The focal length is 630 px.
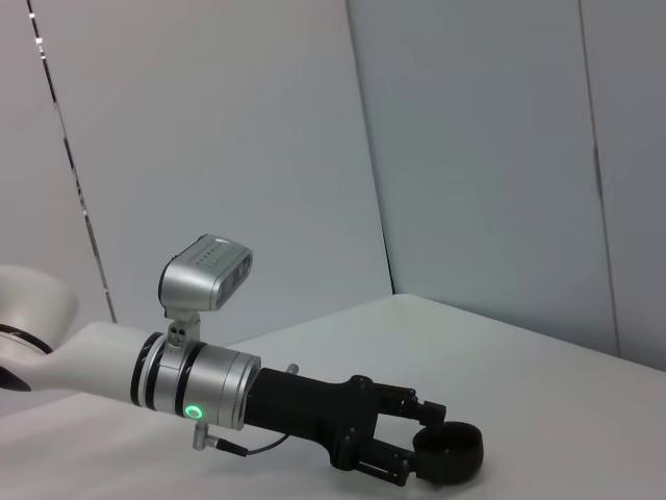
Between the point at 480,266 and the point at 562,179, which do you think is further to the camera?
the point at 480,266

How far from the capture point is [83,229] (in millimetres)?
785

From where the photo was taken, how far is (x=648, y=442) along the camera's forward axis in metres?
0.469

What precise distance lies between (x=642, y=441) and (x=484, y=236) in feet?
1.142

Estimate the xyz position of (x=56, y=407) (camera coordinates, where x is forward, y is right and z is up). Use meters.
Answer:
(0.761, -0.338, -0.187)

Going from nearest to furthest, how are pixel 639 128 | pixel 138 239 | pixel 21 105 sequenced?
pixel 639 128
pixel 21 105
pixel 138 239

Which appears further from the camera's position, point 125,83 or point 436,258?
point 436,258

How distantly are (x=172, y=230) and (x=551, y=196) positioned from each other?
0.472 meters

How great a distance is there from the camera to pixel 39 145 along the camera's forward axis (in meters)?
0.752

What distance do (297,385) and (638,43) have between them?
0.402 metres

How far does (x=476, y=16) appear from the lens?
0.694m

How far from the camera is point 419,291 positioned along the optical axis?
3.073 ft

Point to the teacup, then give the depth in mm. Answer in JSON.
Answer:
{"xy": [450, 454], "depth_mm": 448}

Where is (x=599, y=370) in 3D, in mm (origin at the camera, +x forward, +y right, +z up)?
(600, 245, -112)

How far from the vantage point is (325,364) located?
74.2 cm

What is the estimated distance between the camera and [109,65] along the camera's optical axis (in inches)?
30.39

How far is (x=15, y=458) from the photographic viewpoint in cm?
63.5

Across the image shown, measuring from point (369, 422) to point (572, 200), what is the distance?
1.126ft
